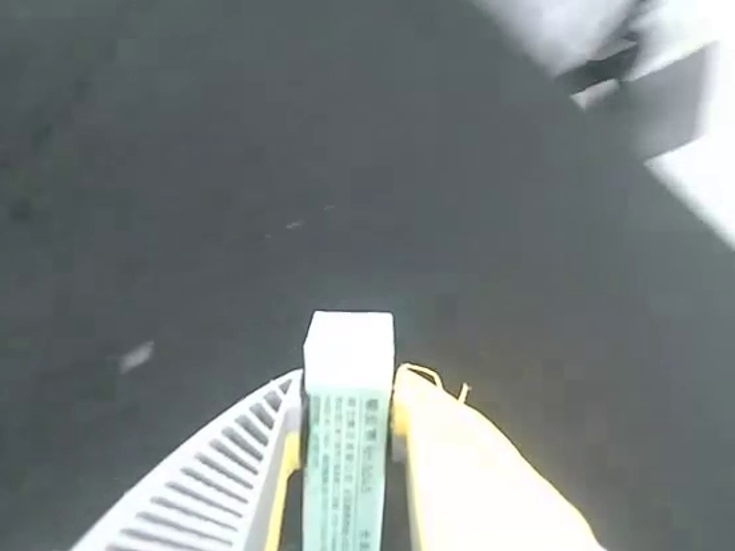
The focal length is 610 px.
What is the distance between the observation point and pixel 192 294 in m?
0.263

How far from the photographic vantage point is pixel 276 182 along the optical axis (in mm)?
291

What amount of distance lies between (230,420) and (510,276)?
0.264 m

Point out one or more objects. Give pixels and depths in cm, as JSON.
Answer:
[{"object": "green-sleeved white eraser", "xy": [347, 454], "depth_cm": 13.2}]

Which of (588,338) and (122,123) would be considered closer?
(122,123)

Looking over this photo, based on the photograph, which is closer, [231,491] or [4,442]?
[231,491]

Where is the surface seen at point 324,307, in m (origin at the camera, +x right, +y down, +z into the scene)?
(-0.021, 0.015, 0.292)

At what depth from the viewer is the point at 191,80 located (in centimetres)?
27.8

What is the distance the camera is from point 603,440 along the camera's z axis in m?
0.367

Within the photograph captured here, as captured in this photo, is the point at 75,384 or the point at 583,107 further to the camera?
the point at 583,107

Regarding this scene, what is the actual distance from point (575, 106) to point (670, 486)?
0.823 feet

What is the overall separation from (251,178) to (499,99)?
172 millimetres

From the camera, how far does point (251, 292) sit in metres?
0.276

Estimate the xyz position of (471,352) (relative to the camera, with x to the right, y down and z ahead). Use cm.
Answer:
(5.6, 4.2, 33.1)

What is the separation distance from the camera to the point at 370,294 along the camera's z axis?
1.005ft

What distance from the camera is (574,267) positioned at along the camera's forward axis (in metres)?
0.381

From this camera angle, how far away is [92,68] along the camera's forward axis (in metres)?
0.258

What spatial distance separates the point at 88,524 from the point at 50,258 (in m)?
0.103
